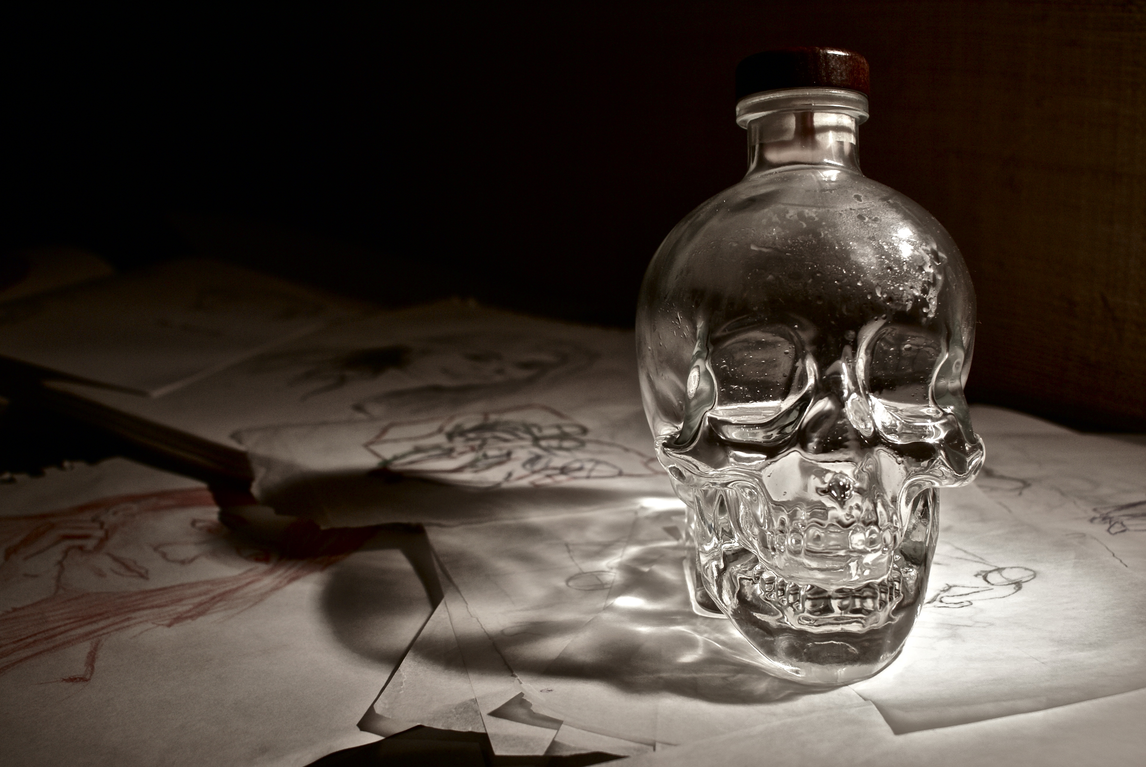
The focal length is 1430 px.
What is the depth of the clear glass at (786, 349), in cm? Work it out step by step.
Edge pixels: (801, 86), (831, 684)
Physical size ≈ 19.0 cm
Size in the image = √((831 − 801)² + (684 − 86)²) = 599 px
Depth = focal length × physical size ÷ size in the image = 1430 × 19.0 ÷ 599 = 45.4 cm
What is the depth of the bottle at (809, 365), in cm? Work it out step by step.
Edge pixels: (788, 47), (825, 683)
Physical size ≈ 20.2 cm
Size in the image = √((825 − 788)² + (683 − 47)²) = 637 px
Depth = focal length × physical size ÷ size in the image = 1430 × 20.2 ÷ 637 = 45.3 cm
